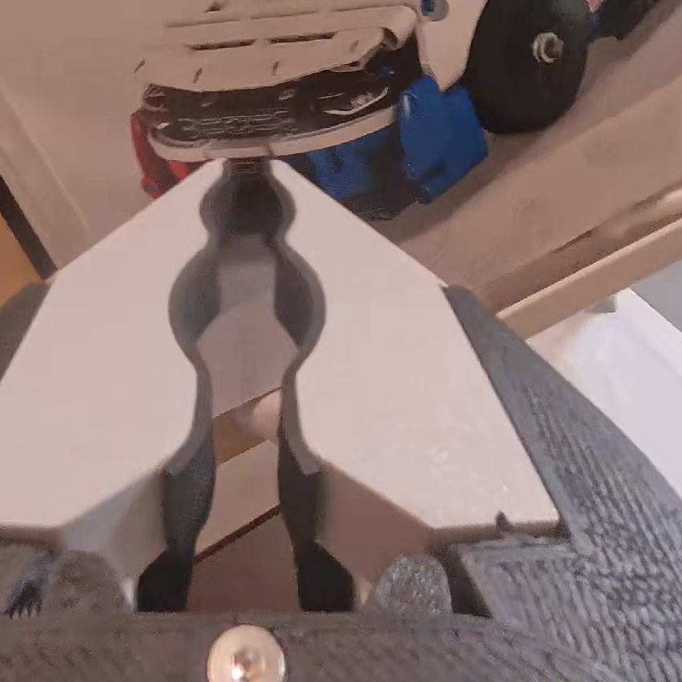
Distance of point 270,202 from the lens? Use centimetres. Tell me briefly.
In this image, the depth of point 270,202 is roughly 12.2 cm.
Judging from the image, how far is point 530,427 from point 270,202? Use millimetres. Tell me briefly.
The direct distance between point 530,427 and point 270,202 works out to 65 mm.
